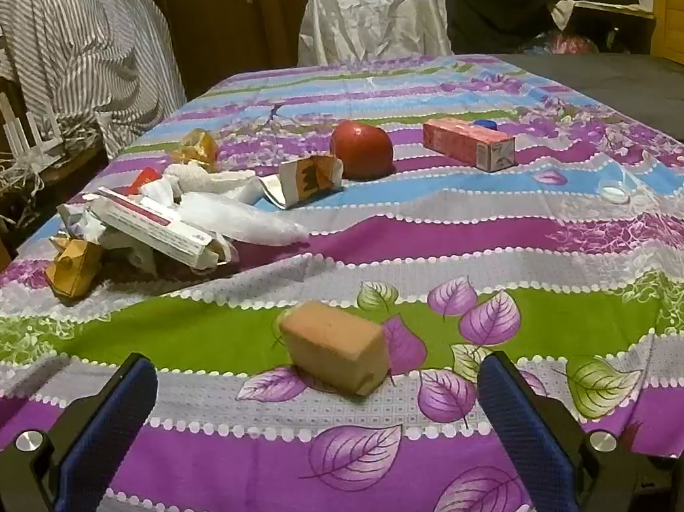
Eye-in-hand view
the tan sponge measured width - 64 mm
